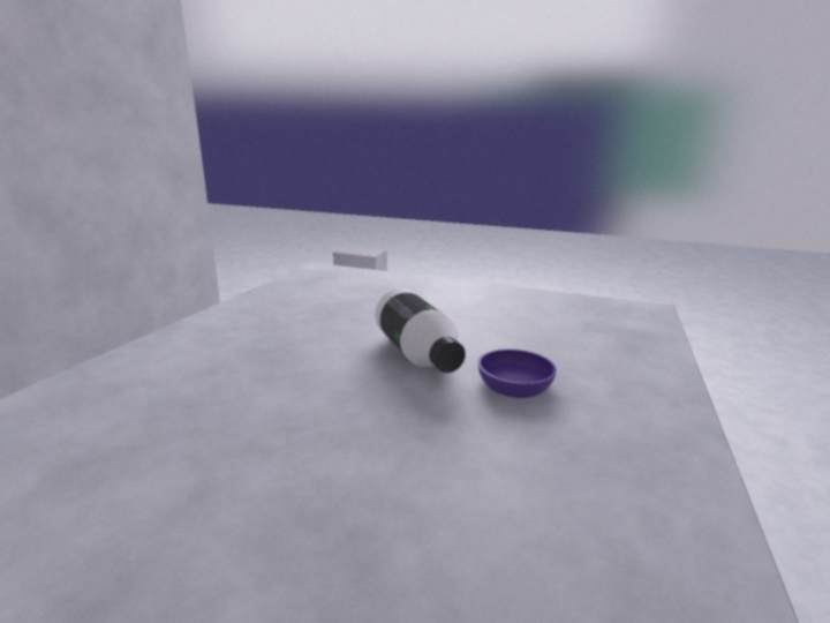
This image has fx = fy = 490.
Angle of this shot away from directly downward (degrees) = 70
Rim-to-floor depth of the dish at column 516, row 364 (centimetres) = 1.4
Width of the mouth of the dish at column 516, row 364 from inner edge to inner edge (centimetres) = 6.4
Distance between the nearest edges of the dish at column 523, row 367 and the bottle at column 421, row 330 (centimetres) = 1.3
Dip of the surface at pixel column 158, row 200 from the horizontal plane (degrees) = 90
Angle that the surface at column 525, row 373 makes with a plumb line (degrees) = 89
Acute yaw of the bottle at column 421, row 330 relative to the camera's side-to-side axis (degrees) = 66
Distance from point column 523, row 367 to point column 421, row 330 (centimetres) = 10.5
